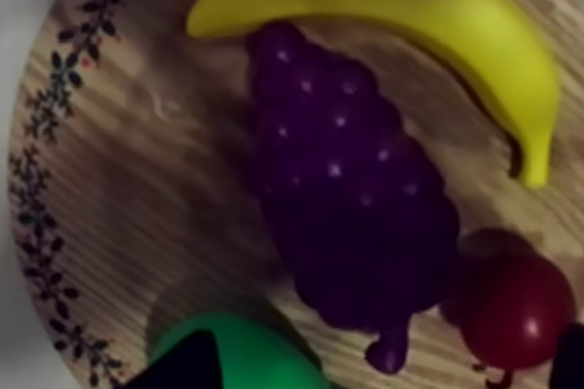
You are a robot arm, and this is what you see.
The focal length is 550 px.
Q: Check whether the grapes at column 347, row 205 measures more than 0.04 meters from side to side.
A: yes
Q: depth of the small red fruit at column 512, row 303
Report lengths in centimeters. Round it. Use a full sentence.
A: From where the picture was taken, the small red fruit at column 512, row 303 is about 21 centimeters away.
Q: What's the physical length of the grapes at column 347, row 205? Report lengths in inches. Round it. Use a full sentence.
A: End to end, the grapes at column 347, row 205 spans about 5 inches.
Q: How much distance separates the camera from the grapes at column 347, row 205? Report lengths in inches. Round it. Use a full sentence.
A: Seen from the camera, the grapes at column 347, row 205 lies at a depth of 7 inches.
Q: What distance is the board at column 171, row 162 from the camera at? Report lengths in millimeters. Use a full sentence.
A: Looking through the camera, the board at column 171, row 162 is about 219 millimeters away.
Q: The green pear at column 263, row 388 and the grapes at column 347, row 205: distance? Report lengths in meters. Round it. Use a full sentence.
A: The direct distance between the green pear at column 263, row 388 and the grapes at column 347, row 205 works out to 0.07 meters.
